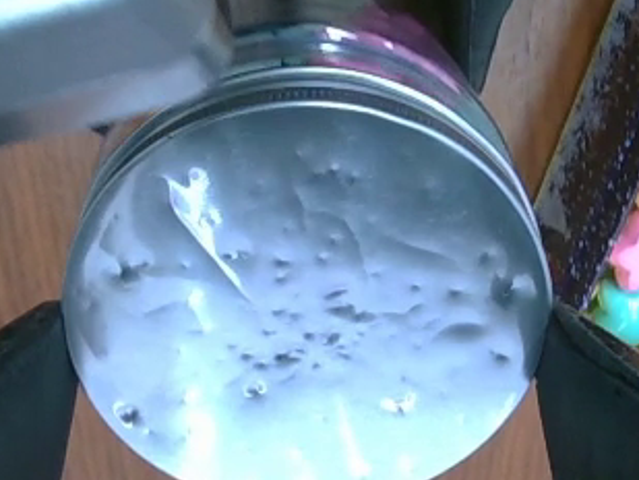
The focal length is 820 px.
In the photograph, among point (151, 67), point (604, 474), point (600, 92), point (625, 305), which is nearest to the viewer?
point (151, 67)

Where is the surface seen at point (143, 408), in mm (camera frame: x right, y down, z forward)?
(-31, 30, 145)

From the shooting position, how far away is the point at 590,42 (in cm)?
23.0

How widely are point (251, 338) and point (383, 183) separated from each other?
1.40 inches

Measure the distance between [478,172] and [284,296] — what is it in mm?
38

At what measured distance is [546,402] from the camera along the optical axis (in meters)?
0.141

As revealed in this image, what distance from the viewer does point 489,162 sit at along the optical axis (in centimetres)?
12.9

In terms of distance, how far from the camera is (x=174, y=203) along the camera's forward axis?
0.420 ft

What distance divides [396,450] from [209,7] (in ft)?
0.336

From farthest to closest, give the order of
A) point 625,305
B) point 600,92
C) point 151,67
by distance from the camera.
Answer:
point 625,305, point 600,92, point 151,67

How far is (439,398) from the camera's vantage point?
146 millimetres

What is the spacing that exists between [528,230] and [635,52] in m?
0.097

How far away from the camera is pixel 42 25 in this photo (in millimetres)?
61

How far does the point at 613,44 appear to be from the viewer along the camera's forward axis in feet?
0.714

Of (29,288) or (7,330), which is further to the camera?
(29,288)

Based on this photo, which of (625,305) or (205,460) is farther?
(625,305)

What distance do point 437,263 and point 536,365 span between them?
2.8cm

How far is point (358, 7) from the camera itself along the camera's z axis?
16.2 centimetres

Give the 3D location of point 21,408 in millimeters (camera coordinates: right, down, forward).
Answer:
(-43, 24, 118)

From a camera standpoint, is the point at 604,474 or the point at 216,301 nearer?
the point at 604,474

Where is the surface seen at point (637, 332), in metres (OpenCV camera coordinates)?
(0.098, 0.028, 0.252)

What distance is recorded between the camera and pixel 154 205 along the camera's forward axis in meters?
0.128
